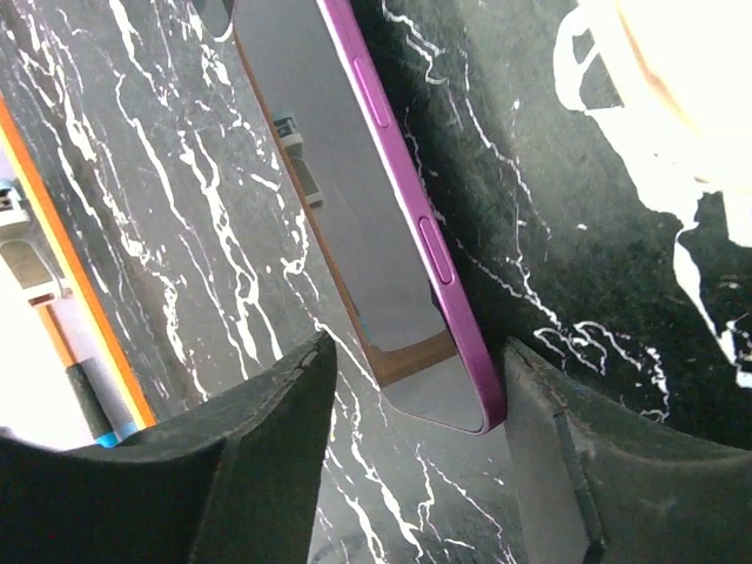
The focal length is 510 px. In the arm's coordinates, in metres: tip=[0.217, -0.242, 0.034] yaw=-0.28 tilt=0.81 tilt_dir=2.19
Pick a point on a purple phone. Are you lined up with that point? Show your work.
Purple phone: pixel (316, 79)
Going straight down, the gripper lands at: (416, 346)
Error right in the picture ≈ -0.039 m
Error up in the picture ≈ 0.073 m
Picture right, in the arm's axes = (cos(yaw), sin(yaw)) = (cos(-0.28), sin(-0.28)) = (0.961, -0.276)
Picture up, in the arm's axes = (-sin(yaw), cos(yaw)) = (0.276, 0.961)
Move = error right * picture right + error up * picture up = -0.039 * (0.961, -0.276) + 0.073 * (0.276, 0.961) = (-0.017, 0.081) m
New position = tip + move = (0.217, -0.242) + (-0.017, 0.081) = (0.200, -0.161) m
Length of the move = sqrt((-0.017)^2 + 0.081^2) = 0.083 m
Lined up (within 0.02 m)? 0.083 >= 0.02, so no
